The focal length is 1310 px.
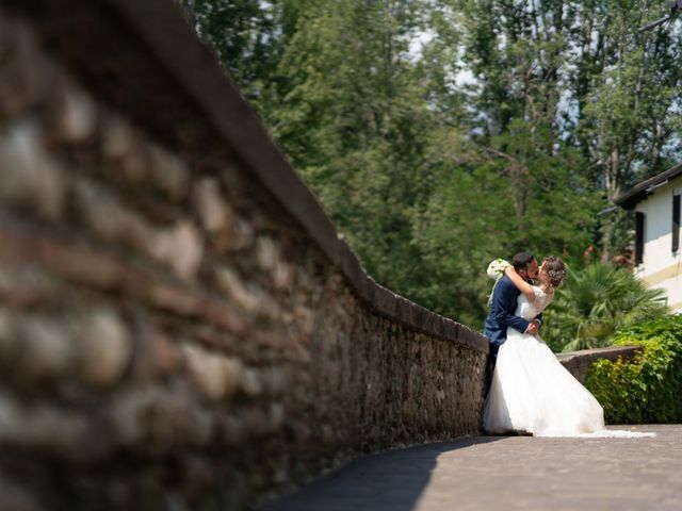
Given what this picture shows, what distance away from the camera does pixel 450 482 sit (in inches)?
236

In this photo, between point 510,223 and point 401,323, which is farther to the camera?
point 510,223

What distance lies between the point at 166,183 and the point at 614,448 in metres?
5.94

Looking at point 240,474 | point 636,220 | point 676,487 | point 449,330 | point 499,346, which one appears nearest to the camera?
point 240,474

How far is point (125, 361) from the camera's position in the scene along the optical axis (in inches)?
130

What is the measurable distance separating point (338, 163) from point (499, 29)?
12349 mm

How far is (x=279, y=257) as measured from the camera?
17.8 ft

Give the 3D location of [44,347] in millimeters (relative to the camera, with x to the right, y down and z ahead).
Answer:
(-640, 199, 2824)

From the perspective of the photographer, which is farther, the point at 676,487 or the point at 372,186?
the point at 372,186

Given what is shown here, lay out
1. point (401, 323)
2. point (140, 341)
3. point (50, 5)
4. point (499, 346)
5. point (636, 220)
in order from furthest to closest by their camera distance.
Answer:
point (636, 220)
point (499, 346)
point (401, 323)
point (140, 341)
point (50, 5)

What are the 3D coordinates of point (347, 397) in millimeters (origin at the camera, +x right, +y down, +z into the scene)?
(37, 763, 7023)

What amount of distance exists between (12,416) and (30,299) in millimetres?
251

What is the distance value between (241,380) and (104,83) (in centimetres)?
168

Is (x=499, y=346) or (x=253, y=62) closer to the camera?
(x=499, y=346)

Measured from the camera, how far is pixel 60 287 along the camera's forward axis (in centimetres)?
293

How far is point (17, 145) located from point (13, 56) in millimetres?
181

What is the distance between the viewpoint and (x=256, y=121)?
4621mm

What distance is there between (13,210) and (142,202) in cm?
88

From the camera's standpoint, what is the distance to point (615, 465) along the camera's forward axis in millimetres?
6961

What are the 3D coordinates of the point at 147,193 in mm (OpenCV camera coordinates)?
(-533, -172, 3611)

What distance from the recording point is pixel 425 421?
401 inches

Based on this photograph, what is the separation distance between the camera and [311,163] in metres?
39.4

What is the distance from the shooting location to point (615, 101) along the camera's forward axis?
146 feet
